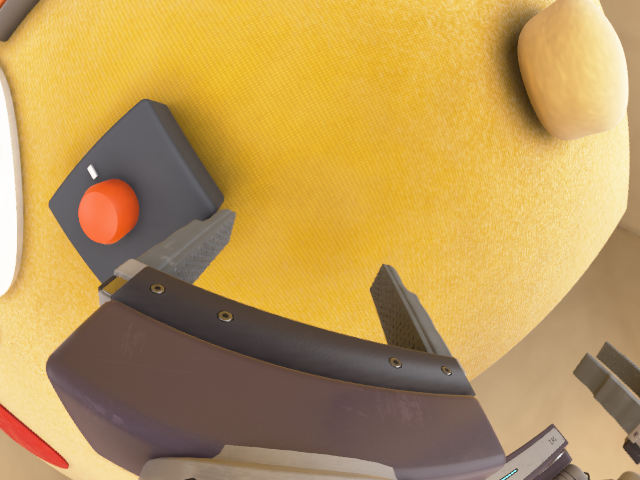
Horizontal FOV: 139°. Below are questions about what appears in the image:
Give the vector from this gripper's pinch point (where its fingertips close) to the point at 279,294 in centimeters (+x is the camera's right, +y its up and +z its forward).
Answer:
(-3.0, -4.4, 6.8)

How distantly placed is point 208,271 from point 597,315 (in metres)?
1.86

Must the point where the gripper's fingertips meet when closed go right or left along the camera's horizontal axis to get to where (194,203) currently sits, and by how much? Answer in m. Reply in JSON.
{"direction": "left", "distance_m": 0.075}

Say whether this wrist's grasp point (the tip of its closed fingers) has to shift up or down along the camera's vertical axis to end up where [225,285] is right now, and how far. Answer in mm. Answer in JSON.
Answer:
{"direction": "down", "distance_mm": 34}

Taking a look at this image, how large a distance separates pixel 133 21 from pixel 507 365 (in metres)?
1.74

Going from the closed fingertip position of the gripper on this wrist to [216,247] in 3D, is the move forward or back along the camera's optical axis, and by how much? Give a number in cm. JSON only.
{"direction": "back", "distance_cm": 3.7}

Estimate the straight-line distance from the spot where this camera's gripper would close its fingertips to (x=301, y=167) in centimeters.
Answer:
7.5

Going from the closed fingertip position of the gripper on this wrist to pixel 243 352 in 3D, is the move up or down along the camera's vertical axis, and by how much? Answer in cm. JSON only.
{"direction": "down", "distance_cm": 1.7}

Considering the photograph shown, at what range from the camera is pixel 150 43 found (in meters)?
0.14

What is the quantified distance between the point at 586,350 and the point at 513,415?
54.6cm

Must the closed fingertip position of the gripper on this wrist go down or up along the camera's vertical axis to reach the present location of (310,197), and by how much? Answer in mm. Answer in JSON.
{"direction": "up", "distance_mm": 46}

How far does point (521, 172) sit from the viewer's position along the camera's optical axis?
0.26m

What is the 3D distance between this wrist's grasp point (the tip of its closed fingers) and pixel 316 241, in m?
0.06

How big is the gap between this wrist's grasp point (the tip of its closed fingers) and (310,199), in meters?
0.06

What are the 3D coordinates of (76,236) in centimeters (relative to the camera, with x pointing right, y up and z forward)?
(-19.6, 0.3, 14.8)

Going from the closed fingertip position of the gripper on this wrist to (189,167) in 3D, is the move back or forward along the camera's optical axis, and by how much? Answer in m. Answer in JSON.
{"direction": "back", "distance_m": 0.028}

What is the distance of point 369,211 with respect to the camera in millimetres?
240

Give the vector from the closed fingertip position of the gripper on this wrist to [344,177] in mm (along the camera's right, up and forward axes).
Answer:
(31, 64, 38)

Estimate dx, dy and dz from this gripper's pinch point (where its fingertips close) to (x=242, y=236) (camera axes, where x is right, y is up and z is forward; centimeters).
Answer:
(-5.8, 1.2, 4.0)

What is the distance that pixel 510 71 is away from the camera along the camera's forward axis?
20.9cm
